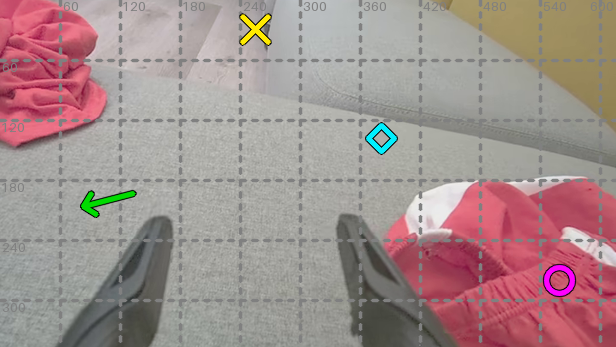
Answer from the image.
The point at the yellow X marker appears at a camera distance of 204.1 cm.
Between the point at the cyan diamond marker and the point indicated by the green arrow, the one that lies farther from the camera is the point at the cyan diamond marker.
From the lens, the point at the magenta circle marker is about 20.9 cm away.
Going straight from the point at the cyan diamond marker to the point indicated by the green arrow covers 26.2 cm.
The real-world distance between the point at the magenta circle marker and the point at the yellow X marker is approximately 201.4 cm.
